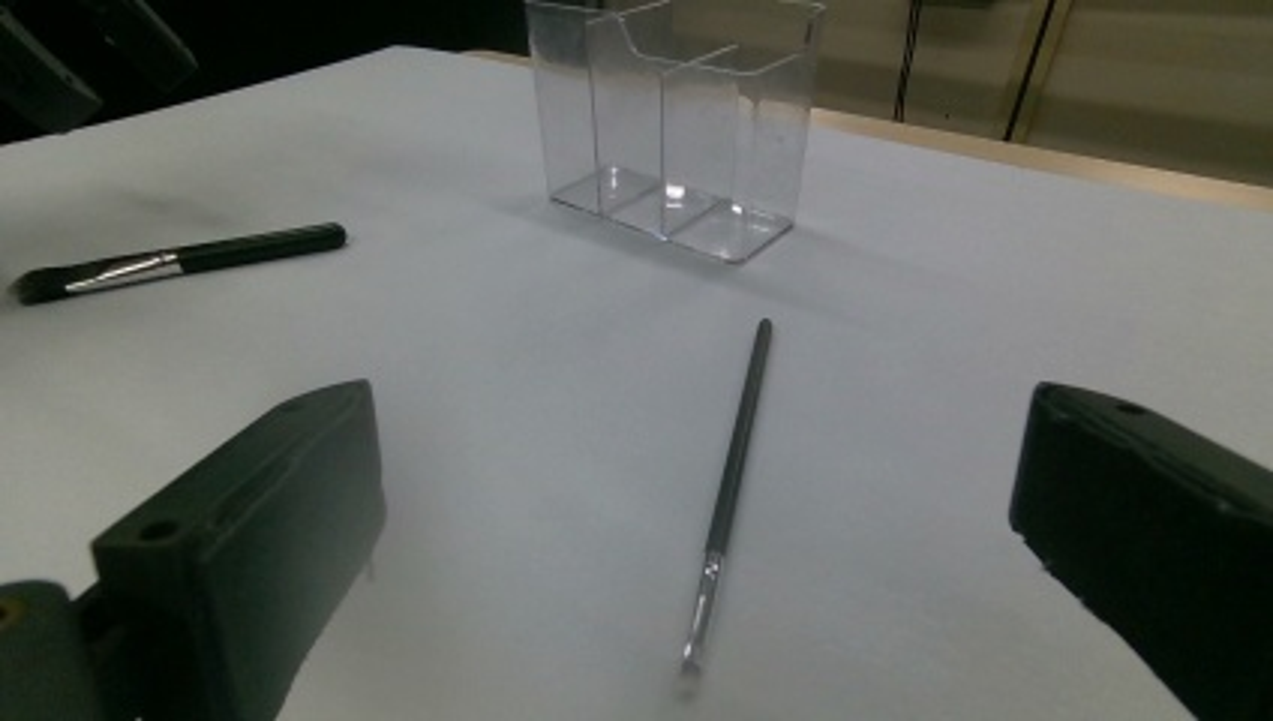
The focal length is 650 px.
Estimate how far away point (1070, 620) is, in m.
0.16
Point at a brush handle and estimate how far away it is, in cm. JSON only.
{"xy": [253, 247], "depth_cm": 31.1}
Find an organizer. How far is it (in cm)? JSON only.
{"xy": [674, 103], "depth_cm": 27.2}
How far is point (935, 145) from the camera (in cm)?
46.3
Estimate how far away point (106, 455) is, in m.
0.21
